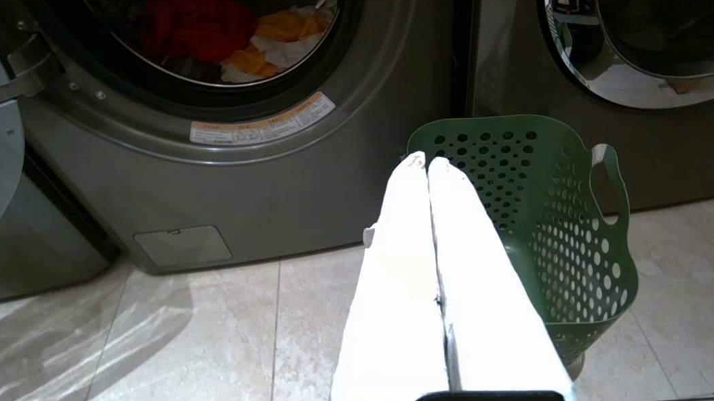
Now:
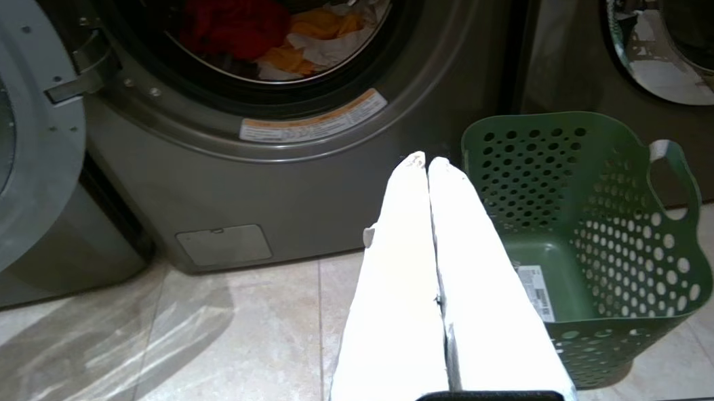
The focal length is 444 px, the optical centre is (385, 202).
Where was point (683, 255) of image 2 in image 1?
[615, 261]
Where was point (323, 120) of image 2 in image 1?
[271, 123]
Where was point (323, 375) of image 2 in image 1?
[275, 376]
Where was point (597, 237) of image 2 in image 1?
[550, 240]
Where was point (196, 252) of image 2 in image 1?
[157, 253]
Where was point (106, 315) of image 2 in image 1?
[67, 315]
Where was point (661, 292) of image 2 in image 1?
[599, 297]
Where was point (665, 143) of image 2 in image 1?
[604, 148]
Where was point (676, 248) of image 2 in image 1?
[610, 254]
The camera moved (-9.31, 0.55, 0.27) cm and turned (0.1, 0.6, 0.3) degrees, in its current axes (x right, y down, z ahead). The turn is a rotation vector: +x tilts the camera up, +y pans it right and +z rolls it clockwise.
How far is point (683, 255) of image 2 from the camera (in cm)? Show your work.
Match in image 1: (615, 261)
Lens distortion: small
With the camera's turn undone = (615, 261) rotated by (-0.1, -0.6, -0.3) degrees = (609, 260)
Disparity in x = 609 − 683 = -74 px
Pixels from centre = 609 − 385 = 224 px
Depth = (focal length × move right − pixels from centre × move ahead) ÷ disparity = (444 × (-9.31) − 224 × 0.27) ÷ (-74) = (-4133.64 − 60.48) ÷ (-74) = -4194.12 ÷ (-74) = 56.7 cm
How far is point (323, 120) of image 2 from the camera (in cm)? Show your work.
Match in image 1: (271, 123)
Lens distortion: small
With the camera's turn undone = (271, 123) rotated by (-0.1, -0.6, -0.3) degrees = (266, 124)
Disparity in x = 266 − 323 = -57 px
Pixels from centre = 266 − 385 = -119 px
Depth = (focal length × move right − pixels from centre × move ahead) ÷ disparity = (444 × (-9.31) − (-119) × 0.27) ÷ (-57) = (-4133.64 − (-32.13)) ÷ (-57) = -4101.51 ÷ (-57) = 72.0 cm
